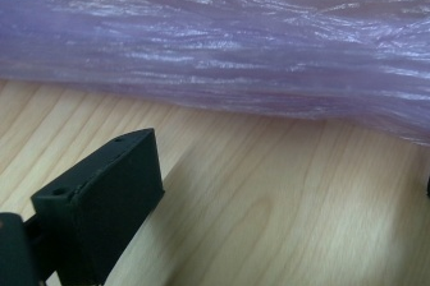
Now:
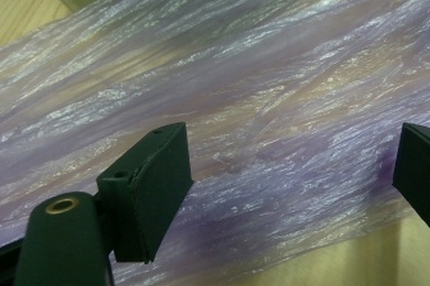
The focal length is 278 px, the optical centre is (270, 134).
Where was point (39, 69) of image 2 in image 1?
out of view
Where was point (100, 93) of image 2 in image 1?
out of view
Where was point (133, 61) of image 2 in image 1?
out of view
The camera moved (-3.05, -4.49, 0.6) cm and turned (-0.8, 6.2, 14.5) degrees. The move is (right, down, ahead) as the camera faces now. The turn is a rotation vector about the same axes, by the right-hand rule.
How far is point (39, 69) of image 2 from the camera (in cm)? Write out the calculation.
Same point in image 1: out of view, so can't triangulate
Estimated depth: about 13.2 cm
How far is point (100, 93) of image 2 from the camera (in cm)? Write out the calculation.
Same point in image 1: out of view, so can't triangulate
Estimated depth: about 12.6 cm
